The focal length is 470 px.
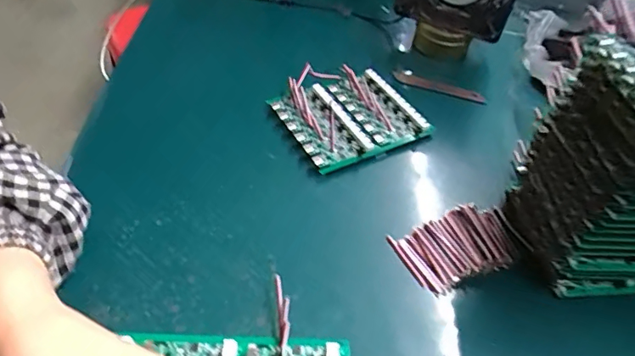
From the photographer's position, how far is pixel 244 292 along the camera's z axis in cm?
32.7

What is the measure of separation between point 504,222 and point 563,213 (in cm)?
6.3

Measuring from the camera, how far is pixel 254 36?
0.657 metres

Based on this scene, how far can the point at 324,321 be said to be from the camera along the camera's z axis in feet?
1.041

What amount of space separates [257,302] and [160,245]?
0.085 meters

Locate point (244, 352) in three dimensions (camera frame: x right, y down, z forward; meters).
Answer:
(-0.045, 0.109, 0.294)

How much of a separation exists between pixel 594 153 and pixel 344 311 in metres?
0.183

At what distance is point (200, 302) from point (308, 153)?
0.513 ft

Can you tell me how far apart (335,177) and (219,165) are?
0.344 meters

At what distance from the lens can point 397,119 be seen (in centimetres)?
44.2

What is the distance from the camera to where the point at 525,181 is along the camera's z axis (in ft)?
1.208

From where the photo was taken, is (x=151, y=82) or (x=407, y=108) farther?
(x=151, y=82)

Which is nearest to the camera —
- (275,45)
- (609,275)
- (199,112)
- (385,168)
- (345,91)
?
(609,275)

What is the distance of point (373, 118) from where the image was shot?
444 mm

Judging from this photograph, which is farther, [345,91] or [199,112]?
[199,112]

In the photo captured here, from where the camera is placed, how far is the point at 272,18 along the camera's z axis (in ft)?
2.041

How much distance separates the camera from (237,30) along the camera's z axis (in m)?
0.669

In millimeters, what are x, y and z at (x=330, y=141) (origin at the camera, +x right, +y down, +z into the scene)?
(12, -33, 417)

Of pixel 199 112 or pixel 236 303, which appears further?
pixel 199 112

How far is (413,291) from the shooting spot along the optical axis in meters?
0.331

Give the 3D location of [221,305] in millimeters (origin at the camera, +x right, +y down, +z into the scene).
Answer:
(-64, 85, 316)

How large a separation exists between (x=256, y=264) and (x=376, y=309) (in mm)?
90

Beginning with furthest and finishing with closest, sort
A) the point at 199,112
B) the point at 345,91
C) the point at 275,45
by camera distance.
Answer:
the point at 199,112 > the point at 275,45 > the point at 345,91
